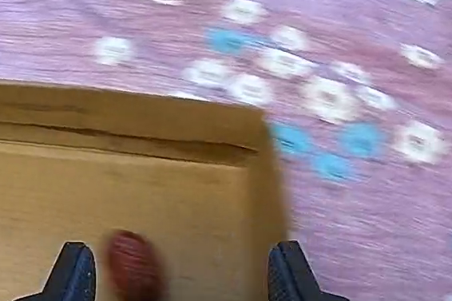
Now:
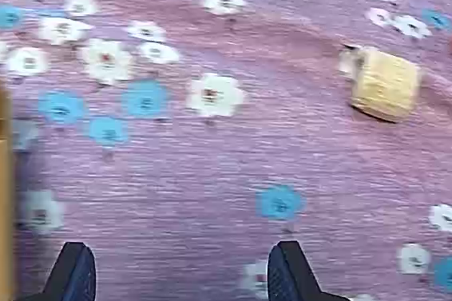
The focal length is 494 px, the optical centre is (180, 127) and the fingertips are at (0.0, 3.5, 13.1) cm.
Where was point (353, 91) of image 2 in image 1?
out of view
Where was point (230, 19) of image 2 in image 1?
[425, 72]
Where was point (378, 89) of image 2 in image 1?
out of view
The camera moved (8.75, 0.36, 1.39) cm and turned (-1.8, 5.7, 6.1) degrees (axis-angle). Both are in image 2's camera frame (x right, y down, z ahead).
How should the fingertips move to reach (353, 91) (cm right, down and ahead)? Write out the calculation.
Same point in image 1: out of view, so can't triangulate
Depth by eye ~ 24.4 cm
Right of the camera ~ 8.9 cm
Down from the camera ~ -1.9 cm
Offset = (right, down, depth) - fingertips = (8.9, -1.9, 24.4) - (0.0, 3.5, 13.1) = (8.9, -5.4, 11.3) cm
If I closed now, would that point be between the fingertips? no
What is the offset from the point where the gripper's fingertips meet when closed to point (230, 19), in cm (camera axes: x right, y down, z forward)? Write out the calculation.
Same point in image 1: (425, 72)
Lens distortion: too large to triangulate
Depth by eye ~ 26.4 cm
Right of the camera = (x - centre x) * depth / focal length = (230 - 180) * 26.4 / 494 = 2.7 cm
Down from the camera = (y - centre y) * depth / focal length = (19 - 127) * 26.4 / 494 = -5.8 cm
Offset = (right, down, depth) - fingertips = (2.7, -5.8, 26.4) - (0.0, 3.5, 13.1) = (2.7, -9.3, 13.3) cm
If I closed now, would that point be between the fingertips? no
